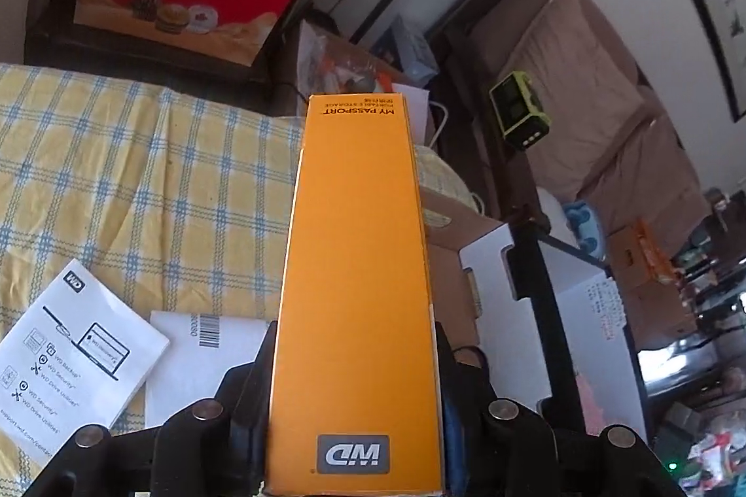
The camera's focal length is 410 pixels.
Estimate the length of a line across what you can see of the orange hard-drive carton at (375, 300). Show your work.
True size ≈ 3.6 cm
Edge pixels: (282, 295), (431, 304)
Size in the image = √((431 − 282)² + (304 − 295)²) = 149 px
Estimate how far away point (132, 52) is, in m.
0.50
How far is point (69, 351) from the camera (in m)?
0.17
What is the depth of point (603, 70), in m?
0.92
